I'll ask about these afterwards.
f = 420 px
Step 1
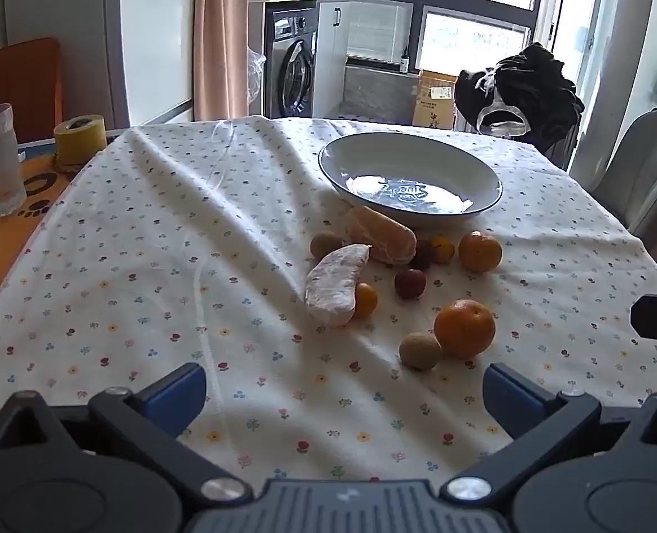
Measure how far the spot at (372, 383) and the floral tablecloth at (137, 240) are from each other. 25.4 cm
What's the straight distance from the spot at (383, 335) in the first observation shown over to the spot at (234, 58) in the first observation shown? 129.3 cm
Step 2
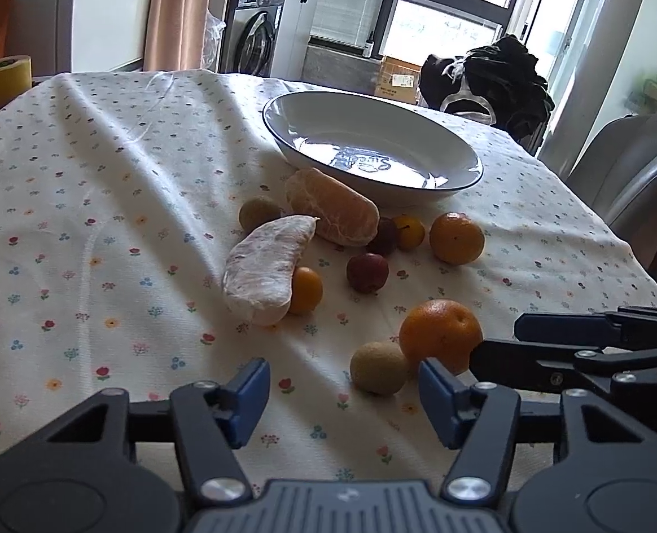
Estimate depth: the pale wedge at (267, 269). 21.2 cm
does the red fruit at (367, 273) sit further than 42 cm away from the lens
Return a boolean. false
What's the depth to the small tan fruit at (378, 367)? 19.2 cm
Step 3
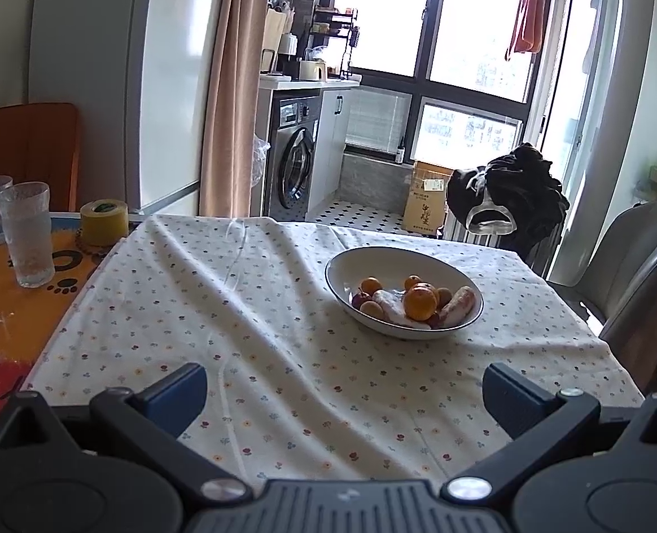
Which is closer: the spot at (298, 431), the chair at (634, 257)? the spot at (298, 431)
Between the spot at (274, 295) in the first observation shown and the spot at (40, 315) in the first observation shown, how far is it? 19.8 cm
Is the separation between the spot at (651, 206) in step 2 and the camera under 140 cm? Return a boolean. true
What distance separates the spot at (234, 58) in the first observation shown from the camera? 128.5 cm
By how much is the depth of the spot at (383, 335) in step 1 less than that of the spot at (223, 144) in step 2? 6.4 cm
